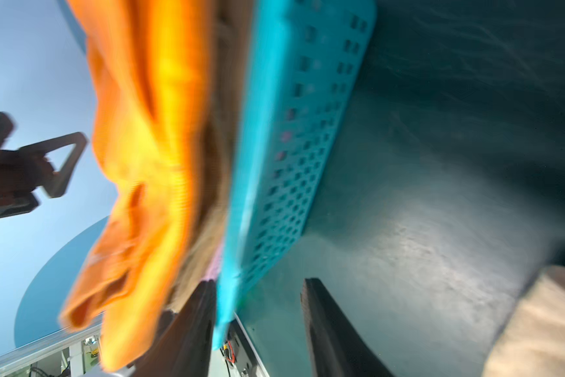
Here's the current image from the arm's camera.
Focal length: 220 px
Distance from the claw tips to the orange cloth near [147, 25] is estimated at 106 mm.
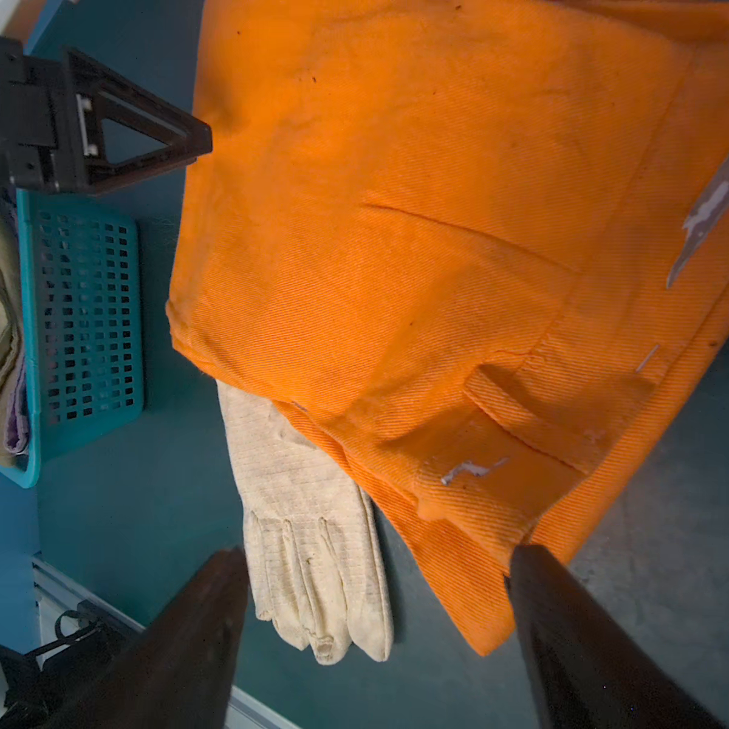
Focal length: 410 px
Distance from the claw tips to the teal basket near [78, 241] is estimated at 394 mm.
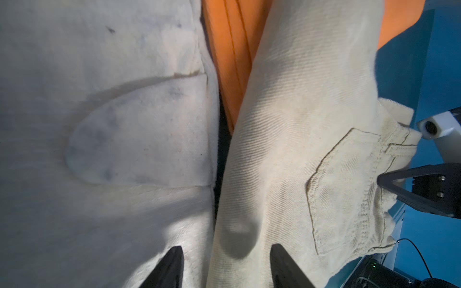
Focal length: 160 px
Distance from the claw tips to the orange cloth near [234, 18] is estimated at 121 mm.
